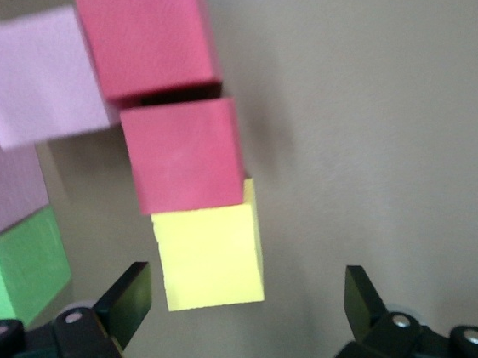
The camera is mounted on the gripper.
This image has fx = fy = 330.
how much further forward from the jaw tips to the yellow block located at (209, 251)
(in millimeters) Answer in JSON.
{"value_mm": 27}

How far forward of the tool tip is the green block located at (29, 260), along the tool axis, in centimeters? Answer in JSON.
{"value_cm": 5}

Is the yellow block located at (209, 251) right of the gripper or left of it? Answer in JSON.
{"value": "left"}

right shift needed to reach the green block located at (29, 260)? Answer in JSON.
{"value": false}

